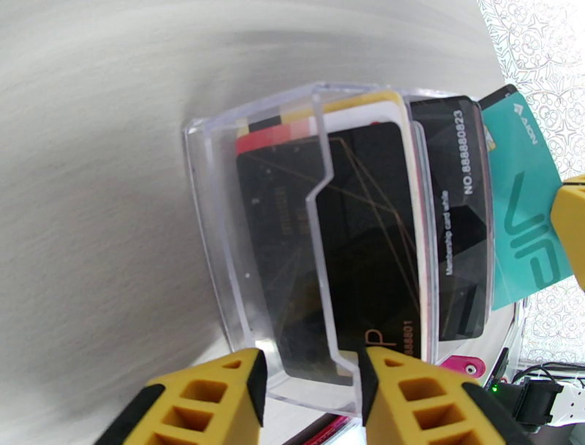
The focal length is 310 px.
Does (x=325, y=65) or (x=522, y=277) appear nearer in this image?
(x=522, y=277)

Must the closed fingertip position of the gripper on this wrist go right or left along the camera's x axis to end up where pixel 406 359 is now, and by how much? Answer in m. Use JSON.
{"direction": "right", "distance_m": 0.027}

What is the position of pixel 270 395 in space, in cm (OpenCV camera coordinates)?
(-1.3, 7.0, 10.7)

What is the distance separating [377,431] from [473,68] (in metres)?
0.413

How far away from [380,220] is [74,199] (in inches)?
3.42

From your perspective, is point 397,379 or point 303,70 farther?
point 303,70

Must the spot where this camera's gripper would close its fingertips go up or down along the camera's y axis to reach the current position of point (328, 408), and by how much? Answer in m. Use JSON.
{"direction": "down", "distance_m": 0.019}

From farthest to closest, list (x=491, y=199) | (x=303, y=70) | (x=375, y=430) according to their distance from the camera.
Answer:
(x=303, y=70), (x=491, y=199), (x=375, y=430)

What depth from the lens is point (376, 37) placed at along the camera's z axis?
0.166 m

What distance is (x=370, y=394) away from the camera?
0.249 feet

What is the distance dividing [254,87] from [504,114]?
0.101 meters

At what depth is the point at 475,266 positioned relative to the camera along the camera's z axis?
0.091 m

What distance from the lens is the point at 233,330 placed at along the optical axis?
0.340ft

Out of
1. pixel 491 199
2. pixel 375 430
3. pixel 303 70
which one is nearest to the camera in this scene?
pixel 375 430

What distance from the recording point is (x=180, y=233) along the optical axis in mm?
92

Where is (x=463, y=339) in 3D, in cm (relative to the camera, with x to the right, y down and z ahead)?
(5.9, 4.4, 9.4)

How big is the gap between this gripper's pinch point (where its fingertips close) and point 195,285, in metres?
0.046

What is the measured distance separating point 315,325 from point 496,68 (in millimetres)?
596

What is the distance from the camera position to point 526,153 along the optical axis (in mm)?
96

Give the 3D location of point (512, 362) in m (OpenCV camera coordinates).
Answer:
(0.488, 0.329, 0.512)

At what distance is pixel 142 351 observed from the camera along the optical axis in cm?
8.2

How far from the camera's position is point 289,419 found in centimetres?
12.0

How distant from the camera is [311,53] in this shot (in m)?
0.129

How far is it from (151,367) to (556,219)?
0.529 ft

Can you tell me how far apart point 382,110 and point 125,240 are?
81 millimetres

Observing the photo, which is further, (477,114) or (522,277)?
(522,277)

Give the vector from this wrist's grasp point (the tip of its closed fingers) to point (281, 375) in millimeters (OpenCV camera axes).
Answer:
(-10, 9, 12)
